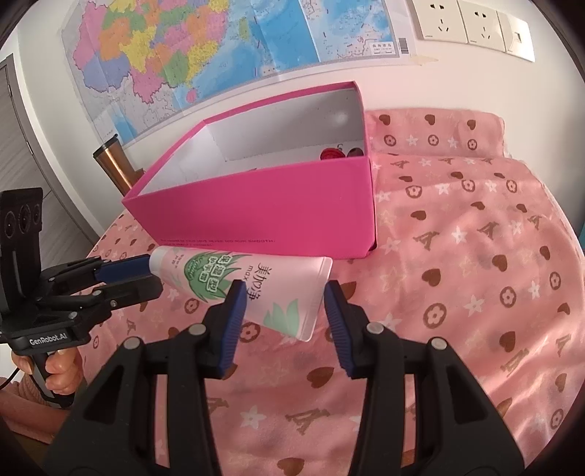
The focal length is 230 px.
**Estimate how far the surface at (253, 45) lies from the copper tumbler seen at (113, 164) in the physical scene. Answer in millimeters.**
about 434 mm

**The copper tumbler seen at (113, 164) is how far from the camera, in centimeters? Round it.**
about 43 cm

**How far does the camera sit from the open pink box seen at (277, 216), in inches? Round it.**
about 7 in

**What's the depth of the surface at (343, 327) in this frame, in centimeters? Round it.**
about 8 cm

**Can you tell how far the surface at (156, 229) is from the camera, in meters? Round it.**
about 0.26 m

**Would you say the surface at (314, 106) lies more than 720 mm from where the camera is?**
no

